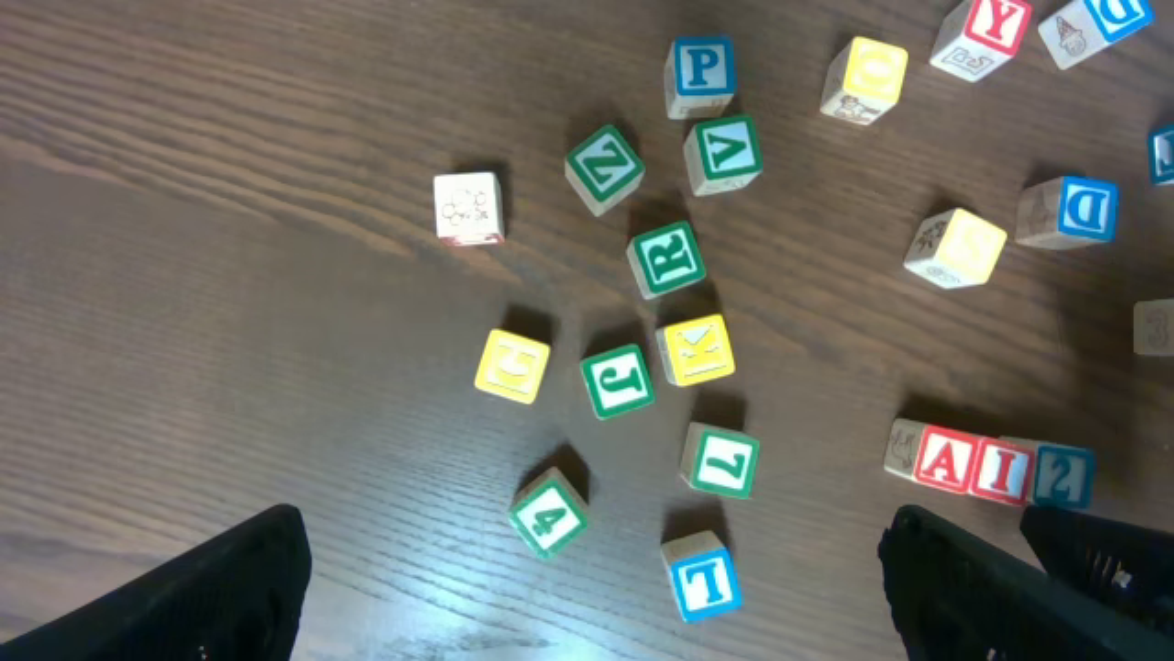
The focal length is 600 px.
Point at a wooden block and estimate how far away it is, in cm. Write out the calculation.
Pixel: (547, 511)
Endpoints: (526, 486), (570, 540)
Apparent size = sqrt((570 - 526)^2 + (540 - 486)^2) = 70 px
Real size ≈ 3.3 cm
Distance from the camera = focal length * real size / apparent size = 600 * 3.3 / 70 = 28.3 cm
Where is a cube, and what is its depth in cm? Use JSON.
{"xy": [956, 248], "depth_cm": 29.8}
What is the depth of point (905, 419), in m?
0.325
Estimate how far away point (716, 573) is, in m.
0.289
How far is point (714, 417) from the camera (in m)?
0.322
